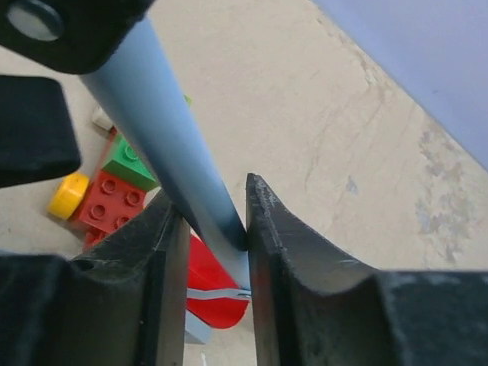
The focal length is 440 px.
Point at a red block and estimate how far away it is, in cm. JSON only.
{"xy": [112, 203], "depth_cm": 24.7}
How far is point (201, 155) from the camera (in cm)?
9.5
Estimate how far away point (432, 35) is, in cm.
49.8
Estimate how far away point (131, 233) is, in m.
0.094
